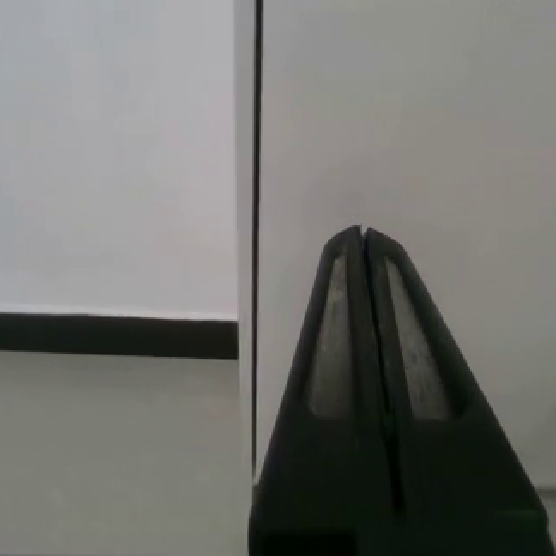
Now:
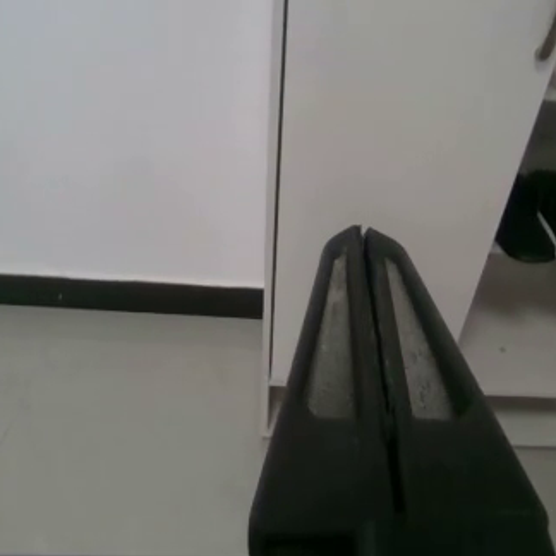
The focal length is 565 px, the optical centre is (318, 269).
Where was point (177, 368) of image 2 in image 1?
[127, 425]
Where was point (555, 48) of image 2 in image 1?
out of view
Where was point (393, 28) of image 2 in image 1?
out of view
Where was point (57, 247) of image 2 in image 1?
out of view
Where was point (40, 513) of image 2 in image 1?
out of view
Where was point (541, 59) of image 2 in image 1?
out of view
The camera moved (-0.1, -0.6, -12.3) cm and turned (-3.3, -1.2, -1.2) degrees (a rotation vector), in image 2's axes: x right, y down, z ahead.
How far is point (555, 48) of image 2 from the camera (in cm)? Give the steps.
Same point in image 1: out of view, so can't triangulate
Depth by eye ≈ 29.9 cm
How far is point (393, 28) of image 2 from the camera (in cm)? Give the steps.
Same point in image 1: out of view, so can't triangulate
Depth by eye ≈ 28.6 cm
